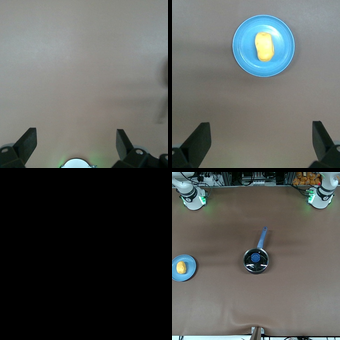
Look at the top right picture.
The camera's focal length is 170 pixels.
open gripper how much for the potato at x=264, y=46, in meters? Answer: 0.051 meters
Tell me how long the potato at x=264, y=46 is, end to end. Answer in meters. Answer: 0.089 meters
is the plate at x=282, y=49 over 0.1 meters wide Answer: Yes
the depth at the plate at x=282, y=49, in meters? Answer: 0.558 meters
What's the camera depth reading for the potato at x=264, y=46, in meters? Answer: 0.513 meters
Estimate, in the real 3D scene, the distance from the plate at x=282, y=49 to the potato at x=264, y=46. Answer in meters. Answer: 0.073 meters
